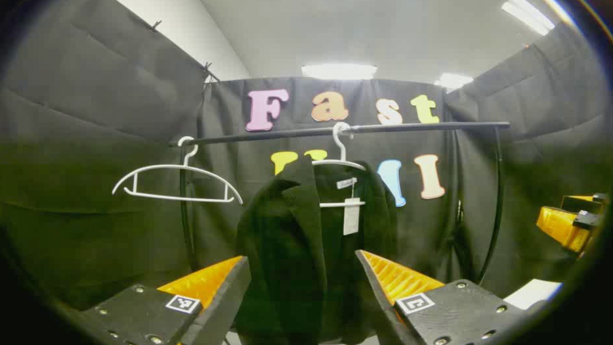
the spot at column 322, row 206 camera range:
46 cm
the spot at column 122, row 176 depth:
70 cm
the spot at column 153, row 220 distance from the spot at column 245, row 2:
263 cm
